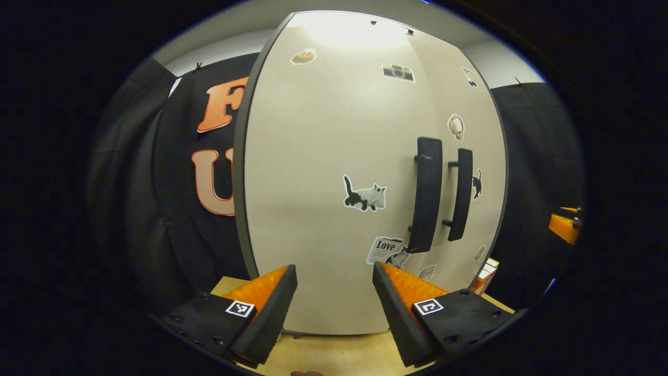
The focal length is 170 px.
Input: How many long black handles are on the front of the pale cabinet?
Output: Two handles
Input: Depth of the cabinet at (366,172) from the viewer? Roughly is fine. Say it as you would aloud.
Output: nineteen centimetres
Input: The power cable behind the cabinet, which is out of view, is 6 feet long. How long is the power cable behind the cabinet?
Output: 6 feet
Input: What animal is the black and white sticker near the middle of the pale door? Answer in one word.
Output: Cat
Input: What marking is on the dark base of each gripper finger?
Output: Each has a square black and white printed marker on it.
